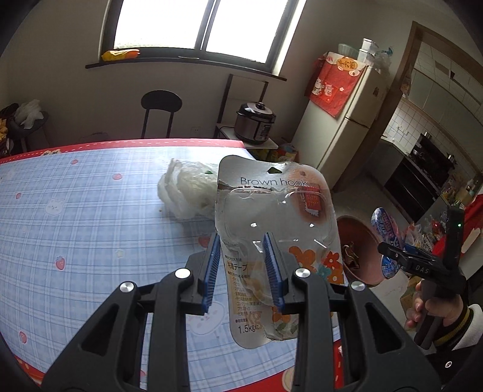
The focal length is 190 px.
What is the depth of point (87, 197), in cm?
31.5
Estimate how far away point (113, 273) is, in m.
0.234
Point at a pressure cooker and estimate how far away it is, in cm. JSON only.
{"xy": [255, 118], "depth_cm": 117.9}
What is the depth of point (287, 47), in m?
1.202
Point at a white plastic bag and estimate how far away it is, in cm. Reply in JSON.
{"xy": [187, 188], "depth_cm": 32.6}
